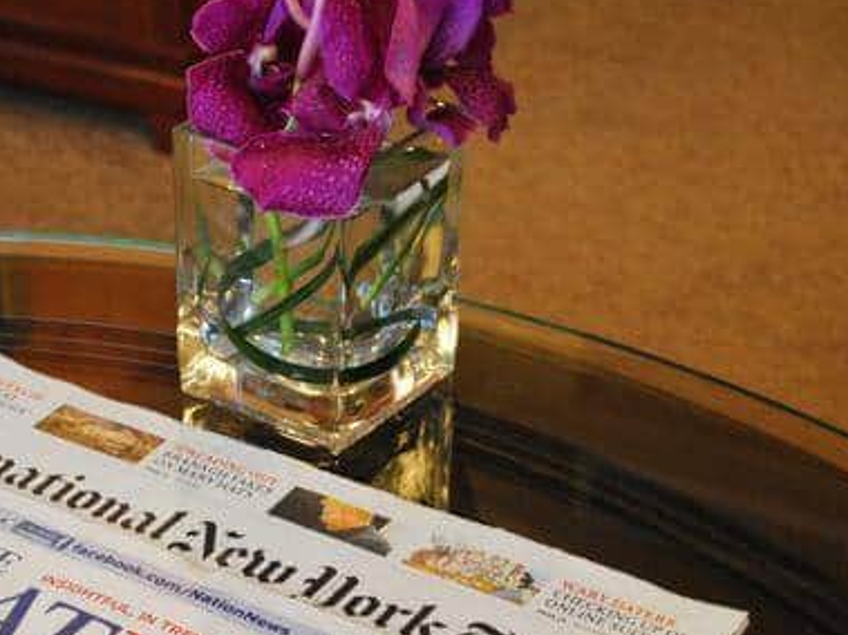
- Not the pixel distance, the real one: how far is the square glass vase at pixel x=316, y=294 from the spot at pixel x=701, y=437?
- around 16.0 cm
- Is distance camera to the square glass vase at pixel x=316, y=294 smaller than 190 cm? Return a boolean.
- true
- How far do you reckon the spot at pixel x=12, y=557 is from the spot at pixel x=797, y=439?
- around 29.5 cm
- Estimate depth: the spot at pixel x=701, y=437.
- around 109.7 cm
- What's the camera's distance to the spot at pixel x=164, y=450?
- around 106.5 cm
